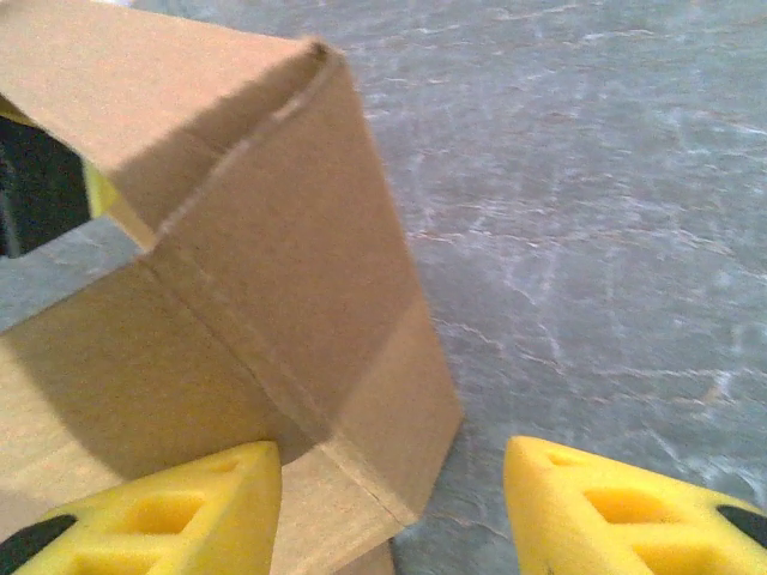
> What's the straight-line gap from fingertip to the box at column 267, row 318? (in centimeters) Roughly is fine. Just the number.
4
